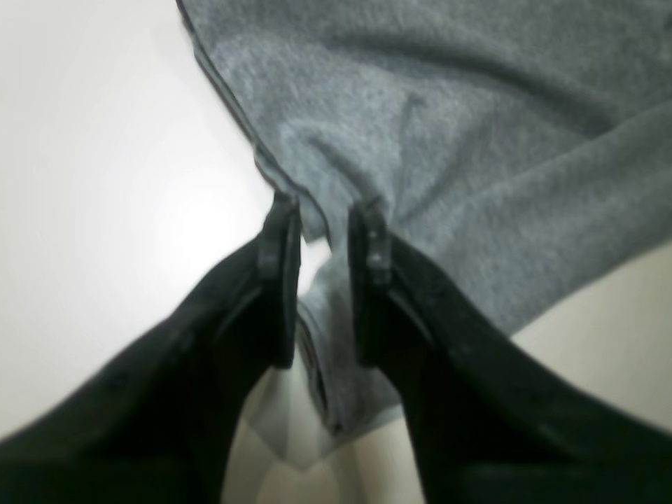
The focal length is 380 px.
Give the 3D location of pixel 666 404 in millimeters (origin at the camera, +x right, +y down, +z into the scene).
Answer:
(187, 87, 215)

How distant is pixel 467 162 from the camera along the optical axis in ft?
0.642

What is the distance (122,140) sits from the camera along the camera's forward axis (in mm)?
177

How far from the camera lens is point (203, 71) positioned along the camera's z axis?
0.619 feet

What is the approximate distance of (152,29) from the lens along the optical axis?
0.187m

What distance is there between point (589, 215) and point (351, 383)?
0.158 metres

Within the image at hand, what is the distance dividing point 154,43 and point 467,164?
168 millimetres

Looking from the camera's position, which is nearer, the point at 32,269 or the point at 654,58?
the point at 32,269

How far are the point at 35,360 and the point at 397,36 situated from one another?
223 millimetres

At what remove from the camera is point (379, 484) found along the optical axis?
178 mm

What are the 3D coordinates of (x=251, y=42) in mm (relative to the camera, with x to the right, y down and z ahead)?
(-41, -101, 183)

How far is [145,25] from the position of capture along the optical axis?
186 mm

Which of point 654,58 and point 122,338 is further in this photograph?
point 654,58

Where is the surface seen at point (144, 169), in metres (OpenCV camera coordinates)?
(-0.090, -0.039, 0.177)

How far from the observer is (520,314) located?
0.627 ft

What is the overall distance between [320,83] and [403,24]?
0.166ft

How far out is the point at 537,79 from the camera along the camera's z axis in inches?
8.06

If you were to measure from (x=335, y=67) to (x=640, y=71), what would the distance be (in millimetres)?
185

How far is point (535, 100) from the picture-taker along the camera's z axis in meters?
0.210

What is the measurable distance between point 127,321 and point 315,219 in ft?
0.313
